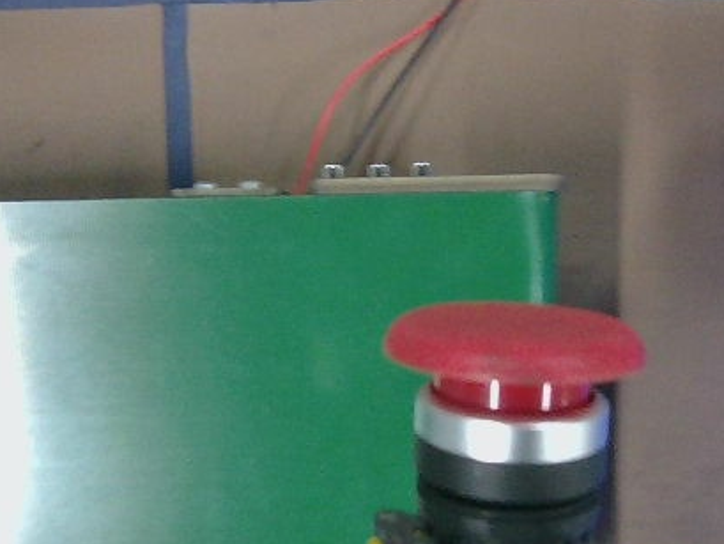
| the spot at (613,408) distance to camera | 33cm |
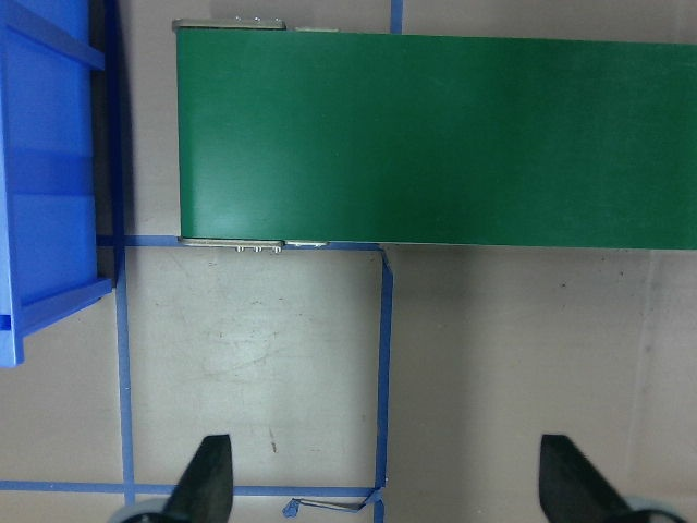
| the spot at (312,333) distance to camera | 46cm |
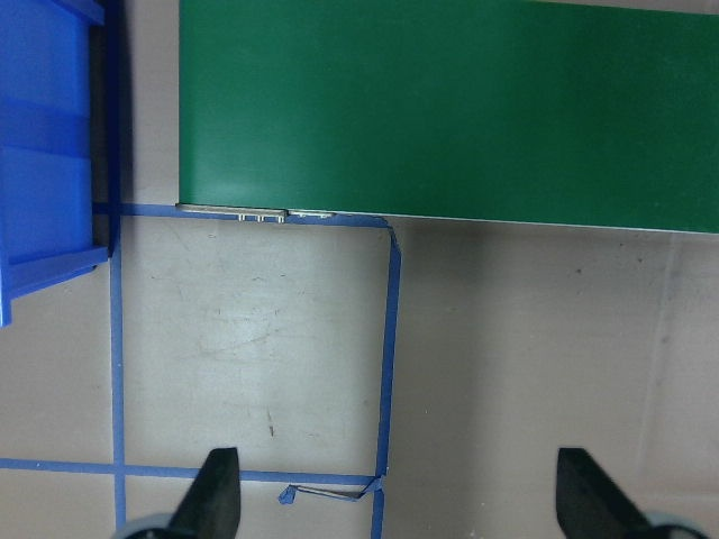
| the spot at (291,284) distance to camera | 45cm |
